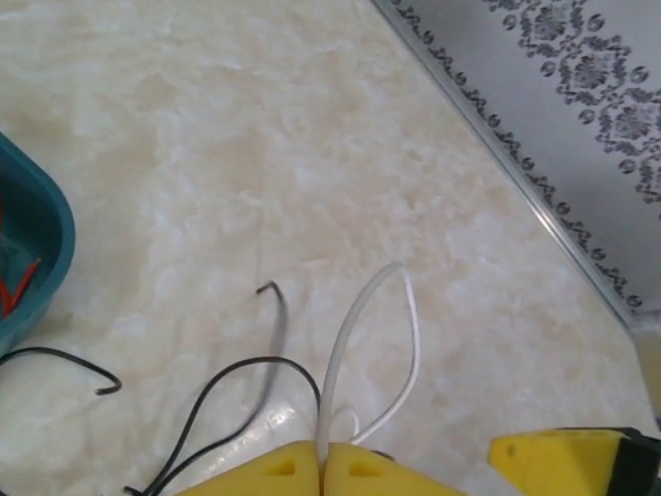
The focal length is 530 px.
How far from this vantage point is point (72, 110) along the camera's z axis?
0.345 m

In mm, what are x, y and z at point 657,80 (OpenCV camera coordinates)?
(275, -140, 452)

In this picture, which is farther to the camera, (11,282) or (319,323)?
(319,323)

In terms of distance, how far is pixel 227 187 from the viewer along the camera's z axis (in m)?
0.367

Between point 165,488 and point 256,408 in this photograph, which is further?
point 256,408

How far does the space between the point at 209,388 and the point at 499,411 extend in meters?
0.209

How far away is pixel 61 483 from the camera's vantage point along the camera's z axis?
25.2 cm

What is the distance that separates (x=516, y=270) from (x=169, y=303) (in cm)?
28.5

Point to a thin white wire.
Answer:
(376,342)

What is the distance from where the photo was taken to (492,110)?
1.888 ft

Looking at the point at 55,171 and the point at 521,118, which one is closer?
the point at 55,171

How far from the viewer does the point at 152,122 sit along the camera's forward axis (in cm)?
36.6

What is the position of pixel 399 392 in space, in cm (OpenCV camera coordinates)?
(4.6, 9.7, 34.9)

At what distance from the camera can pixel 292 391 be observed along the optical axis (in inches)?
12.64

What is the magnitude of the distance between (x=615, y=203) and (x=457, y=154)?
0.570ft

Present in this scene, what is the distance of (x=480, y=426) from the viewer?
0.363 m

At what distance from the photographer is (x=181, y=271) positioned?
327 millimetres

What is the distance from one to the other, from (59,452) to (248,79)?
295 millimetres
